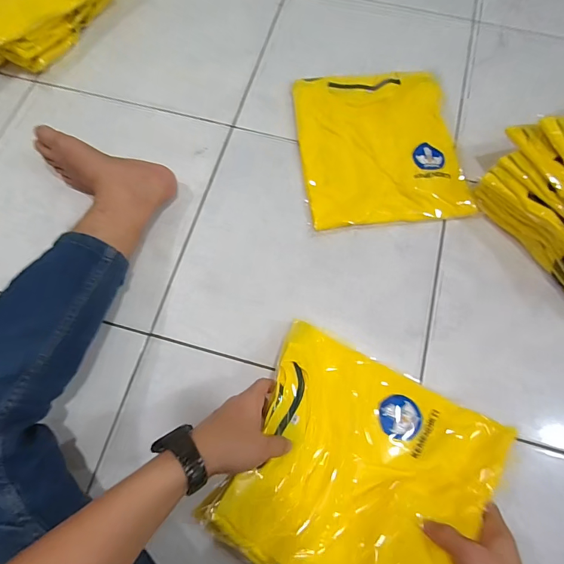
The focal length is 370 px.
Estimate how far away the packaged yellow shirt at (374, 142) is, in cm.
64.4
